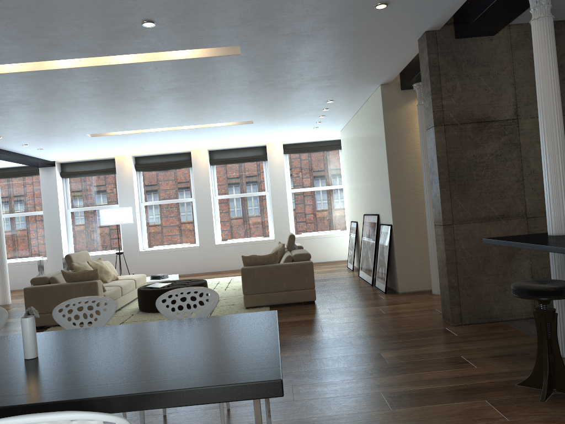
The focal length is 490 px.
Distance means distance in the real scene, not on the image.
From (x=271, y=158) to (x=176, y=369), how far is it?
10260 mm

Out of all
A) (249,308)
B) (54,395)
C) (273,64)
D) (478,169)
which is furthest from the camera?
(249,308)

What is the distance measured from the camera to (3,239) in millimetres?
9478

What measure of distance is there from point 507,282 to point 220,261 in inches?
312

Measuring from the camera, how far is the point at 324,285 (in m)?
8.37

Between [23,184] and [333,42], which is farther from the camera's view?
[23,184]

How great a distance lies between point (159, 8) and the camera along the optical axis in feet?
12.8

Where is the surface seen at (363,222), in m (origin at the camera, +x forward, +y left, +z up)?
(8.95, -1.49, -0.19)

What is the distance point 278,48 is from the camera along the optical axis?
16.7 feet

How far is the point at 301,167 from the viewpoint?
12.3 metres

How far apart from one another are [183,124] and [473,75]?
17.0 ft

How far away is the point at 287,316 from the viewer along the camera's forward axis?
6.10 meters

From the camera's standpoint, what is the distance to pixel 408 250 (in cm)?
700

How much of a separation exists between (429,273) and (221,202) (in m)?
6.48

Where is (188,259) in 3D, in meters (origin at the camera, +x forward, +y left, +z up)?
(11.89, 2.27, -1.16)

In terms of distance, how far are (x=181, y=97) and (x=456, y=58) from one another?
142 inches

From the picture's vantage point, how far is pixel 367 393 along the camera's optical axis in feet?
11.1

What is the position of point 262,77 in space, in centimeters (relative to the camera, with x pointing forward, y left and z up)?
(611, 24, 168)

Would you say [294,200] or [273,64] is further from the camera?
[294,200]

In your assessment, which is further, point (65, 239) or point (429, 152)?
point (65, 239)

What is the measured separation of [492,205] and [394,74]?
2.43m

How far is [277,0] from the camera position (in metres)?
3.93

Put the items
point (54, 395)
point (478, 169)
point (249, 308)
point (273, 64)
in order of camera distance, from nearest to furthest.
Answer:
point (54, 395), point (478, 169), point (273, 64), point (249, 308)
